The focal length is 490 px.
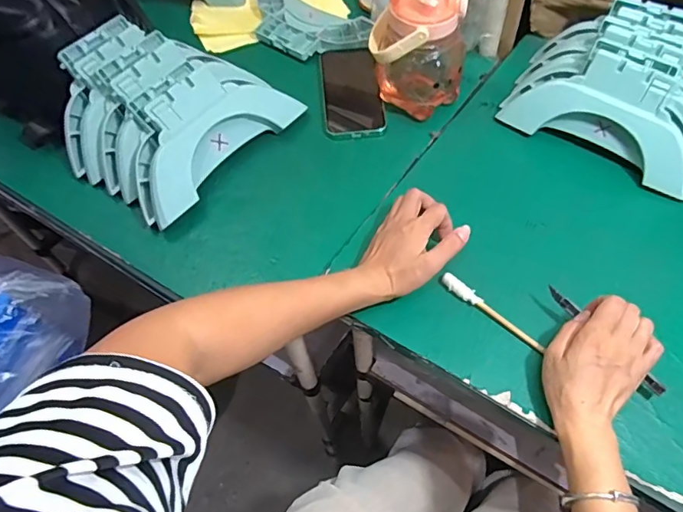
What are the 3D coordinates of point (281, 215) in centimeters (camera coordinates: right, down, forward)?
(-7.2, -4.6, 63.2)

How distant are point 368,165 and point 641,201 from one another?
0.341 meters

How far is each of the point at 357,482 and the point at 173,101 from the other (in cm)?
52.7

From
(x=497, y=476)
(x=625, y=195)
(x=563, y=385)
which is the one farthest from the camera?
(x=497, y=476)

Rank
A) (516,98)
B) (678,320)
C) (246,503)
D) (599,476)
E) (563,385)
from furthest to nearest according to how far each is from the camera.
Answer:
(246,503)
(516,98)
(678,320)
(563,385)
(599,476)

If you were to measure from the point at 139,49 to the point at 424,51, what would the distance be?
35.1cm

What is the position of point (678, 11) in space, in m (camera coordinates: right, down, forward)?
(0.410, -0.292, 0.602)

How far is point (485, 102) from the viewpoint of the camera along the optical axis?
695 mm

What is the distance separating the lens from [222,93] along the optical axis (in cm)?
65.4

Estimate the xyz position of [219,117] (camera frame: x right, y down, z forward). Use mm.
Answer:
(-149, -167, 652)

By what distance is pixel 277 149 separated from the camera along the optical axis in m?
0.682

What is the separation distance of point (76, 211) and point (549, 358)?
60.7 cm

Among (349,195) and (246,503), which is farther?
(246,503)

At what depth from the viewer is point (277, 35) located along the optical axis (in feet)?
2.604

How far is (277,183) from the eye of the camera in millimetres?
654

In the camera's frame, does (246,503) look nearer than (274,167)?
No

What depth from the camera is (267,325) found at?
1.316ft

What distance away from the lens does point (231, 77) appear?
2.214ft

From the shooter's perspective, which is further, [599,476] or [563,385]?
[563,385]

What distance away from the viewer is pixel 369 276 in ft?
1.603

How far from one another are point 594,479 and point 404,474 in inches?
12.86

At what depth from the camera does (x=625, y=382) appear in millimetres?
420

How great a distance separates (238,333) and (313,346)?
1.263 feet
